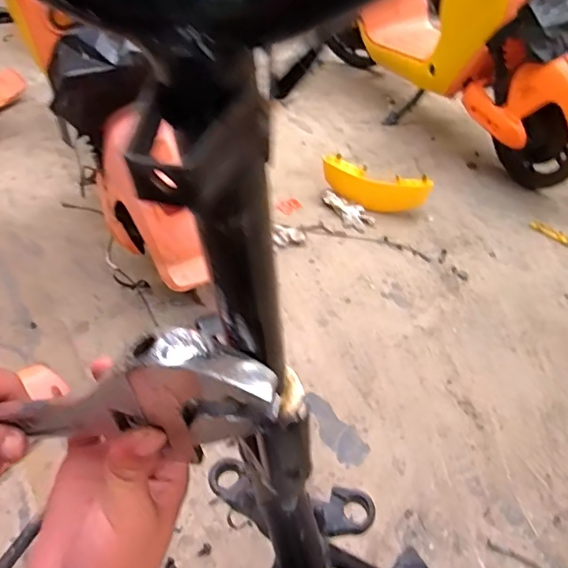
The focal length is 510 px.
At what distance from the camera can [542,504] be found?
83.1 cm

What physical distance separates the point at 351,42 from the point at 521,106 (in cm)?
126.0

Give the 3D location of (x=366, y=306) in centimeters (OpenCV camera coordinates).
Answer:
(19.5, 5.4, 118.3)

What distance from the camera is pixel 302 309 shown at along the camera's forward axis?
1148 millimetres

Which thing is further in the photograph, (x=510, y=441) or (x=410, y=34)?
(x=410, y=34)

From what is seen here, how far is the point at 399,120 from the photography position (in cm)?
200.9

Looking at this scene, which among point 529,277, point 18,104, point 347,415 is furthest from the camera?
point 18,104

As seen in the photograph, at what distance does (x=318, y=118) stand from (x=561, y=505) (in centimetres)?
164.3

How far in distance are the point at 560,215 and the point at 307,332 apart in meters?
0.995

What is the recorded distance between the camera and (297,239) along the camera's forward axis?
131.8cm

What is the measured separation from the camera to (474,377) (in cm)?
103.4

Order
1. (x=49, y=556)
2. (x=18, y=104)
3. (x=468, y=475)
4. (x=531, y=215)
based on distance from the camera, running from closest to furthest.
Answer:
1. (x=49, y=556)
2. (x=468, y=475)
3. (x=531, y=215)
4. (x=18, y=104)

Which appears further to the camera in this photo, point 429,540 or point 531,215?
point 531,215

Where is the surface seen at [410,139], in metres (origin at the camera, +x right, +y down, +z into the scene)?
(0.477, -0.544, 1.902)

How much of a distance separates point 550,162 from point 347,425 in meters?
1.156

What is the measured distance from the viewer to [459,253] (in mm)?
1385

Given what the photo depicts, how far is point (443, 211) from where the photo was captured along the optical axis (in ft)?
4.988

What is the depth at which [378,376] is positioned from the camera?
1023mm

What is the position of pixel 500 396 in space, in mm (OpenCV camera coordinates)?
(441, 228, 1021)

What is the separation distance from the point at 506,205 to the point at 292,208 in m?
0.677

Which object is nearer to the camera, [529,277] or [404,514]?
[404,514]

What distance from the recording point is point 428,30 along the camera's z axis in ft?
6.555

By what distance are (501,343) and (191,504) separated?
72.8 cm
